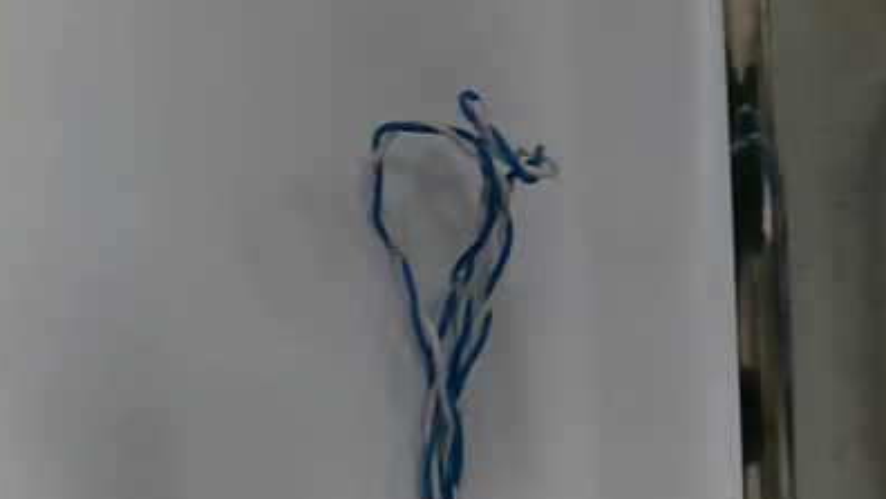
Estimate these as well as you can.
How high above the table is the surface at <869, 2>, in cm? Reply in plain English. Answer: It's 2.2 cm up.
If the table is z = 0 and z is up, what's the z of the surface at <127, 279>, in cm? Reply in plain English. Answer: It's 0.0 cm up.
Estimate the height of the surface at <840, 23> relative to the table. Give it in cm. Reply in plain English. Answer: It's 1.7 cm up.
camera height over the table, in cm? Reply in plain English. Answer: It's 12.8 cm up.
